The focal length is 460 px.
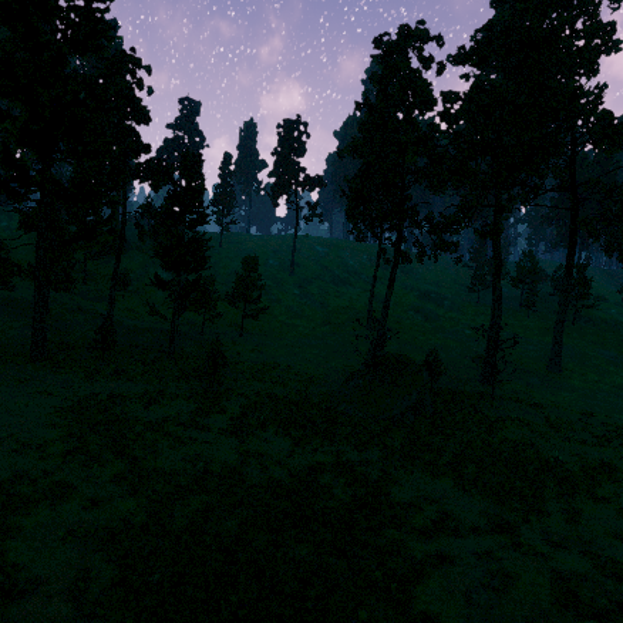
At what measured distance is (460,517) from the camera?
57.4 ft

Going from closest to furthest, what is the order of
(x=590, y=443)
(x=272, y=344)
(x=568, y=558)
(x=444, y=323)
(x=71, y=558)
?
(x=71, y=558) < (x=568, y=558) < (x=590, y=443) < (x=272, y=344) < (x=444, y=323)

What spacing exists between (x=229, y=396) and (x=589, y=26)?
44730 mm

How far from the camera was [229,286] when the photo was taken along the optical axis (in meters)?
65.1

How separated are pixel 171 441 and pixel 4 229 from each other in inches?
2342

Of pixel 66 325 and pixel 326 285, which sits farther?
pixel 326 285

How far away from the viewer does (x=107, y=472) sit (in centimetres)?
1776

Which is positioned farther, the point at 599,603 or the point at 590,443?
the point at 590,443

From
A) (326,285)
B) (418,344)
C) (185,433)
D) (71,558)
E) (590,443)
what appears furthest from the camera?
(326,285)

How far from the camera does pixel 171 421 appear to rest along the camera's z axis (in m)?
24.0

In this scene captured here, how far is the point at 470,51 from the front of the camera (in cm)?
3837

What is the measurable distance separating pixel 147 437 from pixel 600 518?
1988 centimetres

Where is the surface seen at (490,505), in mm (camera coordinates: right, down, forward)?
(7265, 7962, 19297)

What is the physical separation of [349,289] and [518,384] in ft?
120

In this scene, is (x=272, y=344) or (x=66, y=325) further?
(x=272, y=344)

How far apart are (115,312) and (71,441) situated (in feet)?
102

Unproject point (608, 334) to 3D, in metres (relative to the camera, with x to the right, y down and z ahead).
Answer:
(39.00, 3.05, 62.45)

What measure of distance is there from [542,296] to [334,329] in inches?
1601

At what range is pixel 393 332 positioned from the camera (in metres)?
57.1

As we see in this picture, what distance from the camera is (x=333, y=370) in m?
40.9

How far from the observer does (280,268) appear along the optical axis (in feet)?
251

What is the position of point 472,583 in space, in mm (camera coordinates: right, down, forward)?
(4350, 7409, 12815)

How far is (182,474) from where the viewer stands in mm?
18337
